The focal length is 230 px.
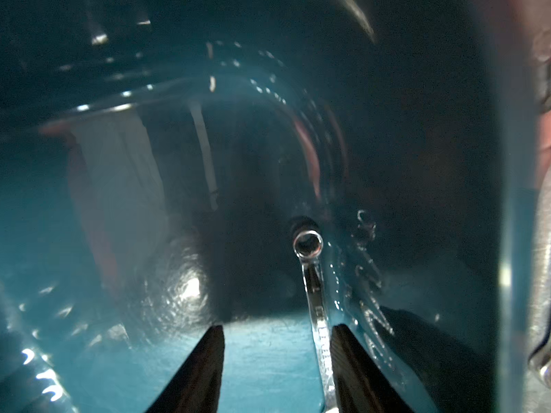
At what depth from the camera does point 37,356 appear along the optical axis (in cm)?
10.2

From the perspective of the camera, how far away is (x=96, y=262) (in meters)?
0.096

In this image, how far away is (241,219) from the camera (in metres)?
0.097

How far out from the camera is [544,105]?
0.320ft

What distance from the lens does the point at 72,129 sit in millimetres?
81

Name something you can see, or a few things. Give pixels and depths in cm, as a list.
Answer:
- thin silver wrench [308, 244]: 10.2 cm

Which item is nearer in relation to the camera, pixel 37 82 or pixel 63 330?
pixel 37 82

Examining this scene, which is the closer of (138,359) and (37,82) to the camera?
(37,82)

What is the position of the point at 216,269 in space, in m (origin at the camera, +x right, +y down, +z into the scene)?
(-0.026, 0.026, 0.101)

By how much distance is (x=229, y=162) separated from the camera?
9.0cm

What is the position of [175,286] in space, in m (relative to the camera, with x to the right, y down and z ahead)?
(-0.044, 0.033, 0.102)

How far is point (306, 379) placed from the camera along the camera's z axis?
0.397 feet

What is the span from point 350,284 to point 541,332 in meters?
0.125

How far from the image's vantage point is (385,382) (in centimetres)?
6.4

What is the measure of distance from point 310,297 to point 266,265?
0.026 m

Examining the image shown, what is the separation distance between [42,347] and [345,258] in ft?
0.453

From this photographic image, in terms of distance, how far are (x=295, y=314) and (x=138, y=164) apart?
0.090 metres
